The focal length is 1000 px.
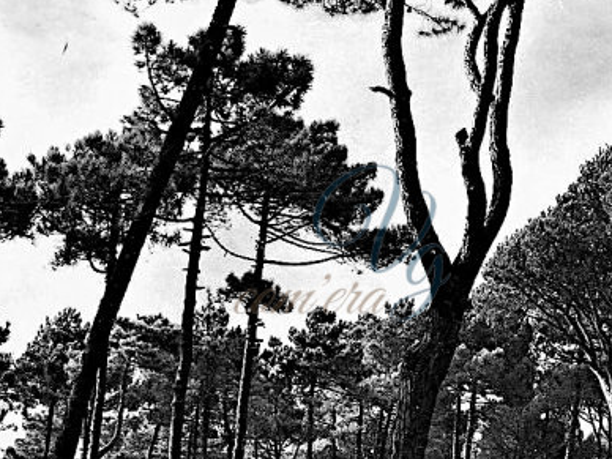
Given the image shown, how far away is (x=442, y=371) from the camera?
7975 millimetres

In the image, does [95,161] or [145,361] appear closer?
[95,161]

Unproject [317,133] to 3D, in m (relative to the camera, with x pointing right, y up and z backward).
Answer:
(0.24, 1.83, -19.14)

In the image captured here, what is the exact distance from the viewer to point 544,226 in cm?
2055

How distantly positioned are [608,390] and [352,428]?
667 inches

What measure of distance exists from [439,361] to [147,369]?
73.4 ft

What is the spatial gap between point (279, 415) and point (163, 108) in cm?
1925

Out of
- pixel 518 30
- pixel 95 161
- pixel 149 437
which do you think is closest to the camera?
pixel 518 30

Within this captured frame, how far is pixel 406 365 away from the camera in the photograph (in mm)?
8056

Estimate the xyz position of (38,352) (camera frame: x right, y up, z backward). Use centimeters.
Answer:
(-872, -403, -3311)

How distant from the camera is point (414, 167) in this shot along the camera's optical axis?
8666 millimetres

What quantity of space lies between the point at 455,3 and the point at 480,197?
12.0ft

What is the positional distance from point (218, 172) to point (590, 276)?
7884 millimetres

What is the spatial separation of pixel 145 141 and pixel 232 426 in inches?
620

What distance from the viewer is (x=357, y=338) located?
32324 mm

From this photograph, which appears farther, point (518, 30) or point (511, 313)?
point (511, 313)

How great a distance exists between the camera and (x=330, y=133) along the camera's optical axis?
19.3m

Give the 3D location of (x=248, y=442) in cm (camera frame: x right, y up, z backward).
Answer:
(-230, -858, -4041)

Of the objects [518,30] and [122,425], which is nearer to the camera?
[518,30]

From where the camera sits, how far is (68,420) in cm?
1231

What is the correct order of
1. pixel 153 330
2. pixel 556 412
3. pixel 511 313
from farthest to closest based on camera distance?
pixel 556 412, pixel 153 330, pixel 511 313

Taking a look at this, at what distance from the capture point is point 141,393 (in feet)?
107

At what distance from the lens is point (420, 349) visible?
802 centimetres
